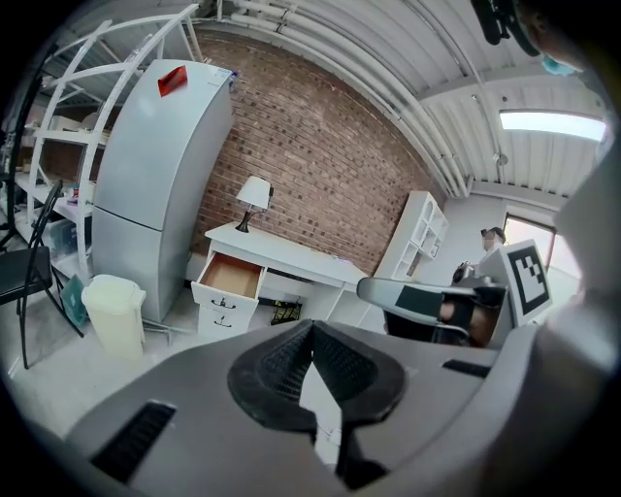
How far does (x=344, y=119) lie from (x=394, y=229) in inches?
60.27

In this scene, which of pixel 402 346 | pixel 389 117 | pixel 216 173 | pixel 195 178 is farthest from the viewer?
pixel 389 117

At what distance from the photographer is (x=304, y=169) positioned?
50.36 inches

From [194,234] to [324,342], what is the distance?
4.775ft

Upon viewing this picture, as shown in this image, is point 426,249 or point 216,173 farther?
point 426,249

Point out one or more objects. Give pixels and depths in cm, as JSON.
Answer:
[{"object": "drawer", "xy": [231, 276], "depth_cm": 80.8}]

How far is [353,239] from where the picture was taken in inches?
67.28

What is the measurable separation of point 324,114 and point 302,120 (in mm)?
260

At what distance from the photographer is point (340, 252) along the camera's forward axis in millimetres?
1695

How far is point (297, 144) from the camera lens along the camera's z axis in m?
1.184

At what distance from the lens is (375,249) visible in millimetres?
1899

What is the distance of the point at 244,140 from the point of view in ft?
3.362

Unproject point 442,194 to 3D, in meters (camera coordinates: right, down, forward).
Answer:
(2.575, -1.017, 2.210)

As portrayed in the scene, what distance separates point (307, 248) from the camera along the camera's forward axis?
1384 millimetres

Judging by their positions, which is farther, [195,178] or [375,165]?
[375,165]

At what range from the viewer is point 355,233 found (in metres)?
1.695

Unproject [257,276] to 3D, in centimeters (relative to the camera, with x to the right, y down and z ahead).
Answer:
(-34.0, 18.9, 90.2)

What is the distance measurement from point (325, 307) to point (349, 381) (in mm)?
1095
